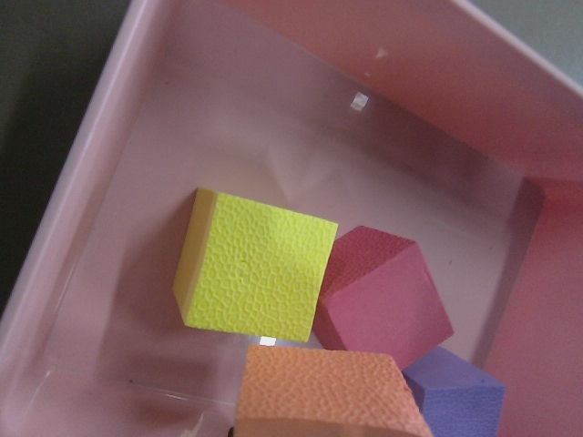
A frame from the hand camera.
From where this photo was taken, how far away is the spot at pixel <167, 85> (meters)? 0.228 meters
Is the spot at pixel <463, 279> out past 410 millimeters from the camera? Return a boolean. False
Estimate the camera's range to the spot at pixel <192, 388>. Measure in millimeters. 254 millimeters
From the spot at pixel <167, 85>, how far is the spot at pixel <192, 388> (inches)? 6.9 inches
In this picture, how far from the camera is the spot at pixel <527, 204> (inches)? 13.1 inches
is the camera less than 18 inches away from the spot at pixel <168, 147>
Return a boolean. True
